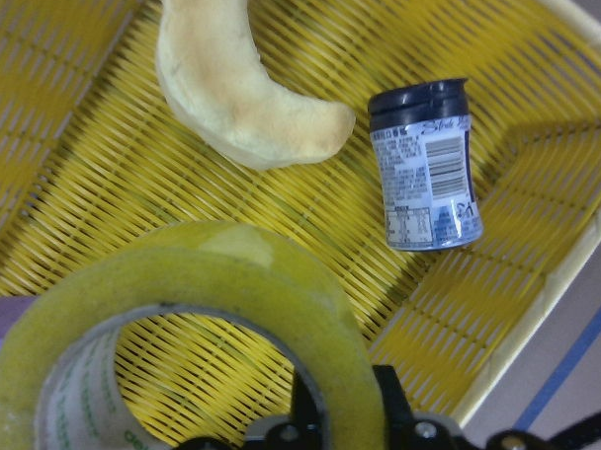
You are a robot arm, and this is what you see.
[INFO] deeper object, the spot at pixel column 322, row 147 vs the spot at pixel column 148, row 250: spot at pixel column 322, row 147
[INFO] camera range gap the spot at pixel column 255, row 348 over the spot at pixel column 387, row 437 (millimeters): 154
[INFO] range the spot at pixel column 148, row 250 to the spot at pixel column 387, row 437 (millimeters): 83
